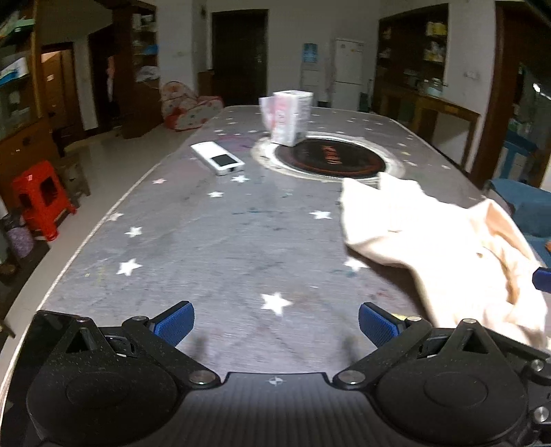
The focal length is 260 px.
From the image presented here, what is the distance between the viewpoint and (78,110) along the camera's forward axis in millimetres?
2994

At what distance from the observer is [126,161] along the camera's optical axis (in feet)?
7.481

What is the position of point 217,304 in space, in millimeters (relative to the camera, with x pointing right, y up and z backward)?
(-50, -53, -205)

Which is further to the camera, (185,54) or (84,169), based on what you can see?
(185,54)

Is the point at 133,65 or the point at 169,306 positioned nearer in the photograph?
the point at 169,306

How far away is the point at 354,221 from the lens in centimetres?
29.0

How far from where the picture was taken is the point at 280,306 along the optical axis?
20.7 centimetres

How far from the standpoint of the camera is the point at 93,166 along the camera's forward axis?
2.290 metres

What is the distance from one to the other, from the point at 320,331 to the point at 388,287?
0.274 ft

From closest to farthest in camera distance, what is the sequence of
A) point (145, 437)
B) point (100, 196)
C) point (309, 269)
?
point (145, 437) → point (309, 269) → point (100, 196)

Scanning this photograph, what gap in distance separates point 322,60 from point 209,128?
170.91 inches

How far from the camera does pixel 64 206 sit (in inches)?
55.03

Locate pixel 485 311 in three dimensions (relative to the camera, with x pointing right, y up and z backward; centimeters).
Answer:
(20.5, -6.8, -18.3)

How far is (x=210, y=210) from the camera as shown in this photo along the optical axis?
1.042 ft

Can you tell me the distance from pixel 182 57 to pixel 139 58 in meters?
0.713

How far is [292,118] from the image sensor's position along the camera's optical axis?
48.8cm

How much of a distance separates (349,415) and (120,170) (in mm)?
2697

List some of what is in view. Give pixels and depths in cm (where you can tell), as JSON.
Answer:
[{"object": "cream garment", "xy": [430, 237], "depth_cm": 25.2}, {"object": "red stool", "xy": [38, 199]}, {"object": "grey star-patterned table", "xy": [214, 248], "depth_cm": 26.2}, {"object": "tissue pack", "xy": [288, 117], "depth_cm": 49.0}, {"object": "round black induction plate", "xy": [331, 158], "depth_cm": 48.5}, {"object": "white remote", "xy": [218, 158], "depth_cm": 42.4}]
